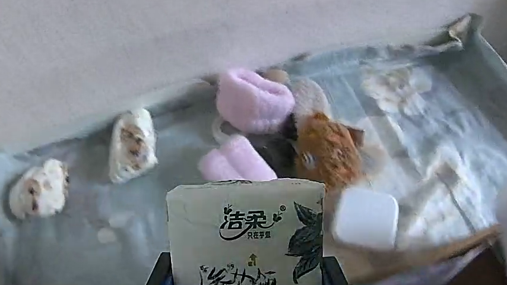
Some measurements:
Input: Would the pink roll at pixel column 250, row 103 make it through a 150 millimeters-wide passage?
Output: Yes.
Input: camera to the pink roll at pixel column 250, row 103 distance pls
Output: 14.0 inches.
